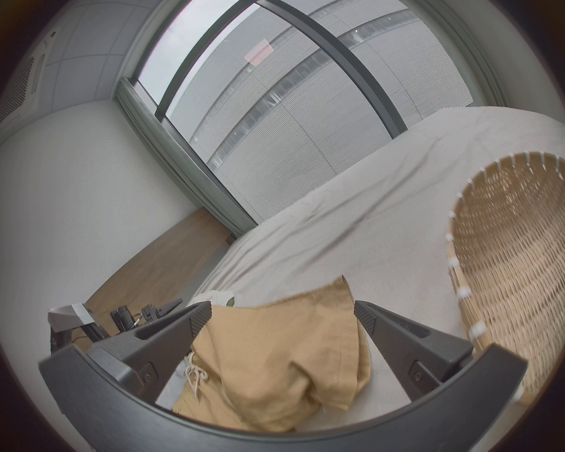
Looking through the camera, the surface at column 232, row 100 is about 0.941 meters away.
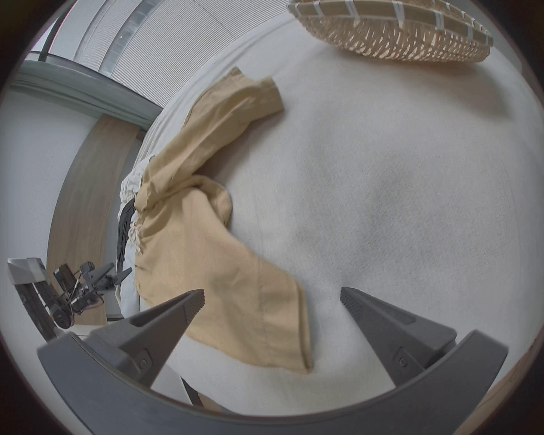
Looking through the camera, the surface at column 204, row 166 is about 0.191 meters away.
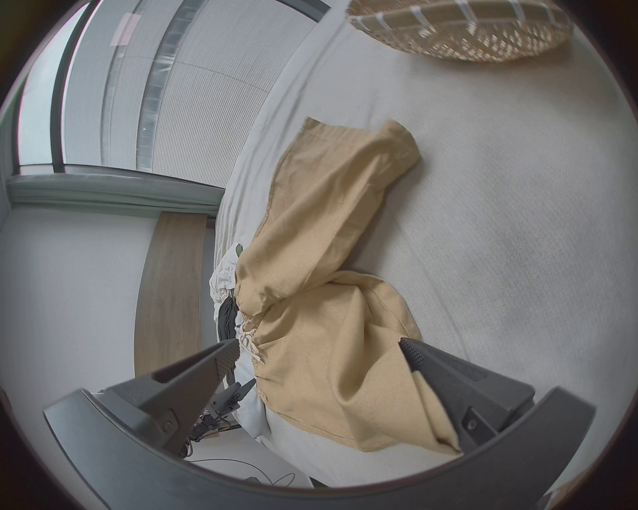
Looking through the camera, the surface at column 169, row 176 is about 0.965 meters away.
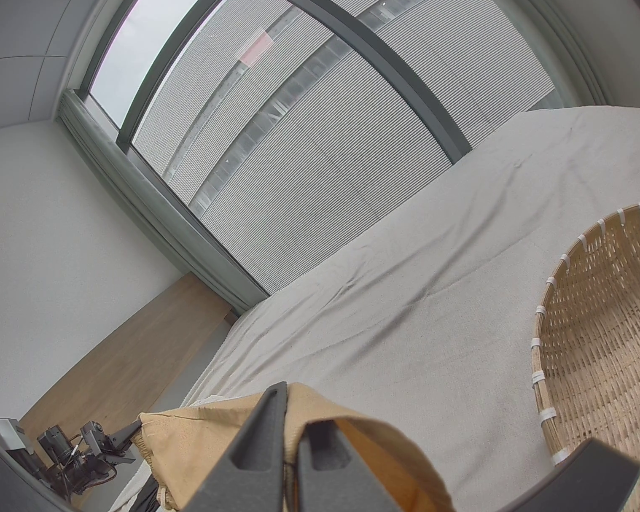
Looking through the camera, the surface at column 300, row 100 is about 0.963 meters away.
